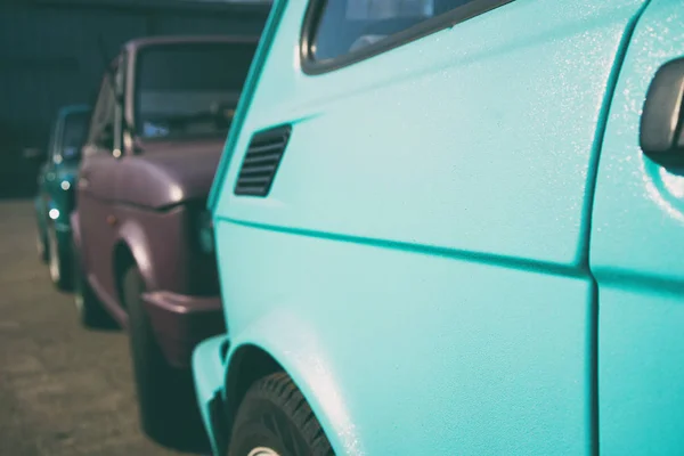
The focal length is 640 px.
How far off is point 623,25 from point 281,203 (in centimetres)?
89

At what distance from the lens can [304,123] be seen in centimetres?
143

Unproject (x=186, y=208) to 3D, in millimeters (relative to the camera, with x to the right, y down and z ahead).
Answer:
(-621, -80, 2551)

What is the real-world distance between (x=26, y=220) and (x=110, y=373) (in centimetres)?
903

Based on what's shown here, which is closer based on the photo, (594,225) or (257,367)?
(594,225)

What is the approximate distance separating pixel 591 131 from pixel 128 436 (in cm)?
278

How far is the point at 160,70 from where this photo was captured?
3641mm

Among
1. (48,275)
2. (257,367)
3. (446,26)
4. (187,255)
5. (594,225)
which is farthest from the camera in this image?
(48,275)

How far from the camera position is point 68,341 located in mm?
4457

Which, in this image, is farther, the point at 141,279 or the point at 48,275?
the point at 48,275

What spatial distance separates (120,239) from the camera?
10.1 feet

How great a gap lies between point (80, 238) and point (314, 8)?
335 centimetres

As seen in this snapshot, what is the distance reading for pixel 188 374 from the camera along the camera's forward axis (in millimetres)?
2865

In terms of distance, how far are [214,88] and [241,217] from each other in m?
2.27

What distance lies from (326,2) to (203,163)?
128 centimetres

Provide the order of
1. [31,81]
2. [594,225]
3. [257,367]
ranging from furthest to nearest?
[31,81] → [257,367] → [594,225]

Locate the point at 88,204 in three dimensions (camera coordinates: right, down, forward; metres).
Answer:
(-1.55, -0.14, 3.92)

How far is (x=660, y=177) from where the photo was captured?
2.30ft

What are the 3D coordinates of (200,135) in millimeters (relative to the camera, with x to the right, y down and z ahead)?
(-760, -498, 3424)

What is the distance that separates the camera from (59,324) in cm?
490

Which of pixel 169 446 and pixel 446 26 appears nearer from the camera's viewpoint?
pixel 446 26

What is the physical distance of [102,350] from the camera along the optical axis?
14.0 feet

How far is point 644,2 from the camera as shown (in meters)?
0.75
